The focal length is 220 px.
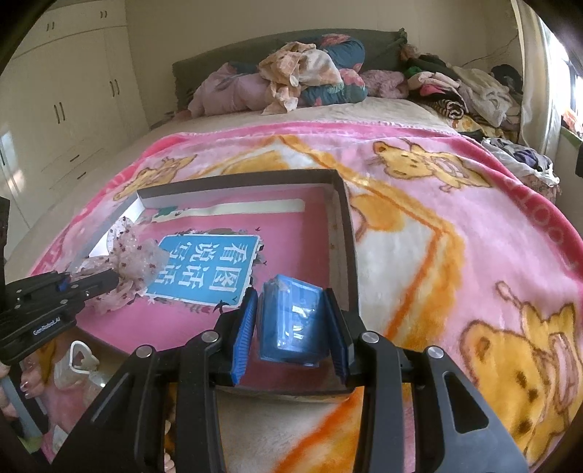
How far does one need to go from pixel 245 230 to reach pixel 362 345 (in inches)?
7.23

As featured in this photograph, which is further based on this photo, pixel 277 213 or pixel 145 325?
pixel 277 213

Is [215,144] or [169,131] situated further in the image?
[169,131]

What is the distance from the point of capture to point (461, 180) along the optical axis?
0.269m

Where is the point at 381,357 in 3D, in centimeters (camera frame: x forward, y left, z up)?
(6.2, -3.0, -3.9)

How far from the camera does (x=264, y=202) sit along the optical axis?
10.55 inches

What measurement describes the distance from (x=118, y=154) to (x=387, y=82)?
1754mm

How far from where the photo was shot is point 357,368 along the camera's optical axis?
65 mm

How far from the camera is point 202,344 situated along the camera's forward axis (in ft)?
0.225

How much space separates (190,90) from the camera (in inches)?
64.41

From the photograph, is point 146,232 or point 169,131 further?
point 169,131

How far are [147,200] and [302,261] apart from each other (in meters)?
0.270

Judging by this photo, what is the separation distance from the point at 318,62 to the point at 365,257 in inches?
41.24

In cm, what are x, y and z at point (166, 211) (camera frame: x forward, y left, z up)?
(28.9, 17.9, 4.0)

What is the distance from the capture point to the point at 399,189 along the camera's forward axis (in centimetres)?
26.1

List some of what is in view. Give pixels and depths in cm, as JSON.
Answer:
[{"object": "small blue plastic-wrapped box", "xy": [291, 323], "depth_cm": 9.5}]

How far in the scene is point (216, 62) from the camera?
1.461 m

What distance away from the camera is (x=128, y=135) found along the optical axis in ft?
6.286
